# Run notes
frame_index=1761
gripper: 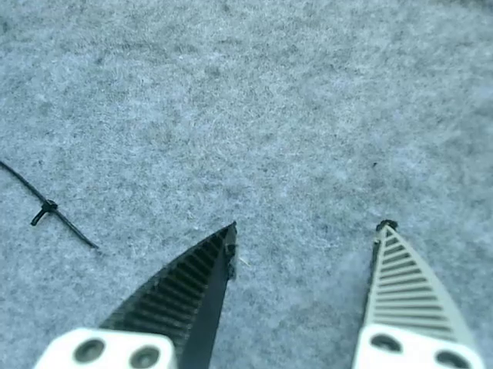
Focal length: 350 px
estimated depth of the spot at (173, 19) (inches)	6.8
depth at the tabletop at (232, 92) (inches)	6.2
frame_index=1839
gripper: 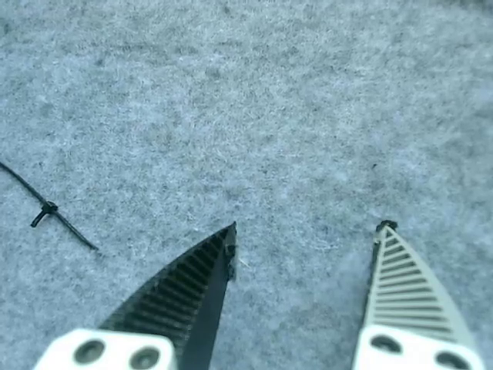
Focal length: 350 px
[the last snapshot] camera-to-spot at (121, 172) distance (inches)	6.4
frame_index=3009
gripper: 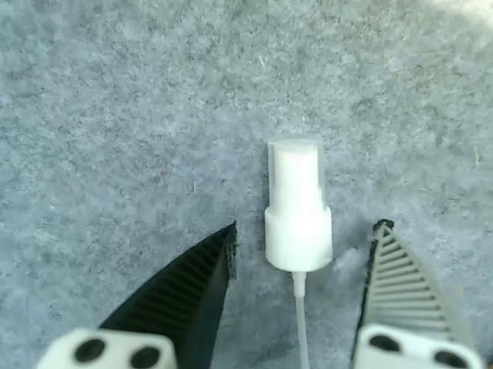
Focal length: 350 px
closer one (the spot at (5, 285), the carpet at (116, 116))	carpet at (116, 116)
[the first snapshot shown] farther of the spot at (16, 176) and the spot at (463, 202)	spot at (16, 176)
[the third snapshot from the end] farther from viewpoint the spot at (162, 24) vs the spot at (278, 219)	spot at (162, 24)
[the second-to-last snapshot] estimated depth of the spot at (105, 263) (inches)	6.1
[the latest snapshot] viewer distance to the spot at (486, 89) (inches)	4.2
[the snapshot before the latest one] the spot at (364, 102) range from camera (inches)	5.7
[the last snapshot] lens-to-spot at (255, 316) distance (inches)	5.6
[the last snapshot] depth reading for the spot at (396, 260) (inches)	4.0
